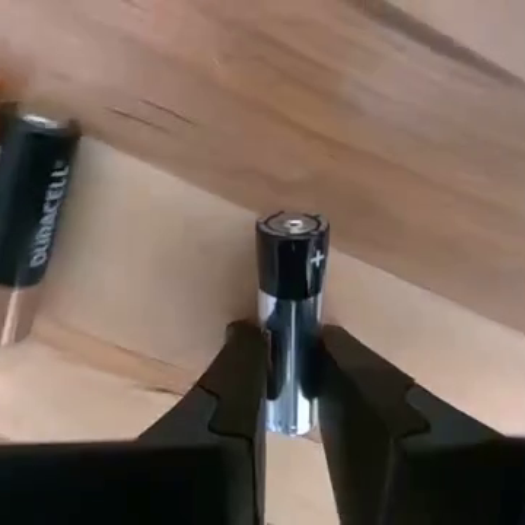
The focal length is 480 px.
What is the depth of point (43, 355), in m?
0.117
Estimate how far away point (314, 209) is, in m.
0.101
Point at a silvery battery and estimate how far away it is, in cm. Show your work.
Location: (290, 328)
Edges: (260, 324), (320, 324)
Span in the image = 320 - 260 = 60 px
Real span: about 1.2 cm
Depth = focal length * real span / span in the image = 480 * 1.2 / 60 = 9.6 cm
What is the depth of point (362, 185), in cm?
9.8
